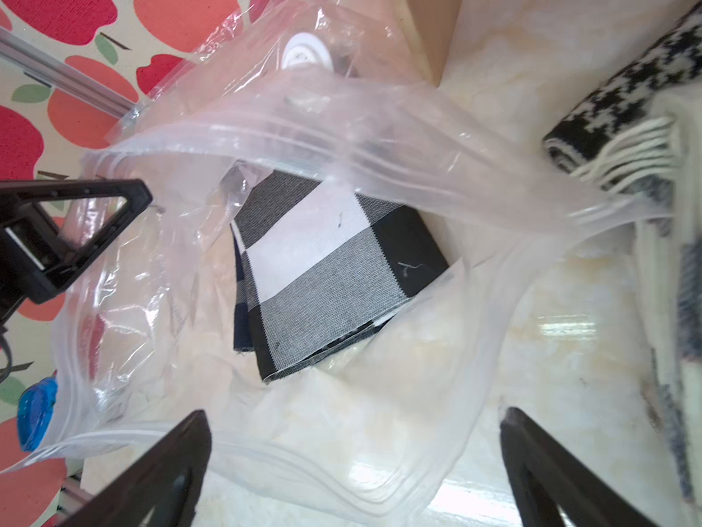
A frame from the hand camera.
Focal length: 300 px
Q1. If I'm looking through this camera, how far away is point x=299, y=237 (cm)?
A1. 34.1 cm

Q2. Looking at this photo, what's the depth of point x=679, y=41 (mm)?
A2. 213 mm

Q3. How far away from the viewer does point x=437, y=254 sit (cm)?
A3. 27.5 cm

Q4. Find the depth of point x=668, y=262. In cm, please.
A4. 15.8 cm

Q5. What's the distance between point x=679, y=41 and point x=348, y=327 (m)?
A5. 0.324 m

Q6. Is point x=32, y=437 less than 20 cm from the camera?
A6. no

